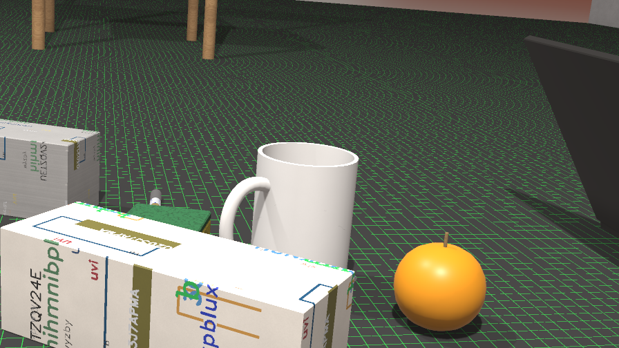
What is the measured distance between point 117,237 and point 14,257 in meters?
0.063

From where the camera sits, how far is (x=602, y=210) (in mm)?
810

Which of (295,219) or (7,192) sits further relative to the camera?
(7,192)

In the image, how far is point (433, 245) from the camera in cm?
55.3

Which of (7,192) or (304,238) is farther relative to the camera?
(7,192)

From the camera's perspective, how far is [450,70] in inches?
82.50

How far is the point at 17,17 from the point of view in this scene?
7.985 feet

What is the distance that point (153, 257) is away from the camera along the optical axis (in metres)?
0.457

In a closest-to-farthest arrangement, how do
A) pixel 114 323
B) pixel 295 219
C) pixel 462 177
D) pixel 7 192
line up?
pixel 114 323 → pixel 295 219 → pixel 7 192 → pixel 462 177

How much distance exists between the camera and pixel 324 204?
560mm

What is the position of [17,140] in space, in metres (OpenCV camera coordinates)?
(-0.250, -0.029, 0.686)

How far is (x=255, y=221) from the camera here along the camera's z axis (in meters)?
0.586

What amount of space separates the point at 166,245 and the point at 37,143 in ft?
0.857

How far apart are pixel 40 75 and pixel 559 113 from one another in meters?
0.991

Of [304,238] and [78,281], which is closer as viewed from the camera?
[78,281]

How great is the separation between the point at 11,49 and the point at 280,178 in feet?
4.491

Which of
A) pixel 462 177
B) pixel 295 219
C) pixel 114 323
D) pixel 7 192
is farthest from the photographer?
pixel 462 177

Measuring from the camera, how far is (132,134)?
1.052 m

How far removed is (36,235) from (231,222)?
0.131 metres

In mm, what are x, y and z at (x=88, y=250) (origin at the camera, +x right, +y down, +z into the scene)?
(-127, 44, 459)

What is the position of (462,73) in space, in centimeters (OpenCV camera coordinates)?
(39.1, -25.7, 204.5)

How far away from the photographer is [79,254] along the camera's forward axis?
461 millimetres

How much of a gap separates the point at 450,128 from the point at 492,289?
680 millimetres
